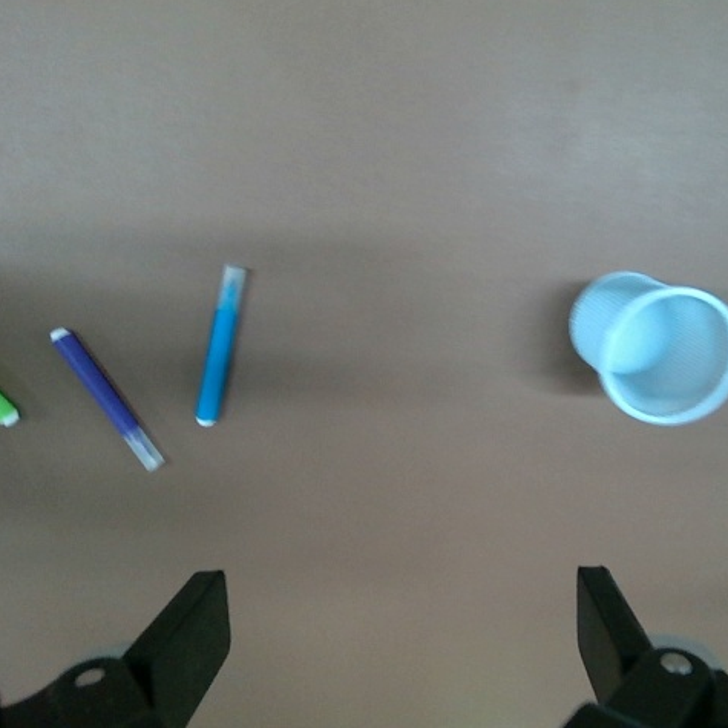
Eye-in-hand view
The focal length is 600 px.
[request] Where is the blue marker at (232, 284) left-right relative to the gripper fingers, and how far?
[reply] Left: 14.7 cm.
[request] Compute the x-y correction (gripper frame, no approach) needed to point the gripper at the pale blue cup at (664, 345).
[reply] Right: 18.6 cm, up: 3.8 cm.
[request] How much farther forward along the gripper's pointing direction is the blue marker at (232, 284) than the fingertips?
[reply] 30.3 cm.
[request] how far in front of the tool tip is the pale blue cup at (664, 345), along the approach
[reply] 30.0 cm.
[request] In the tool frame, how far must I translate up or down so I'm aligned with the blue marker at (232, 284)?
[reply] Up: 8.5 cm.
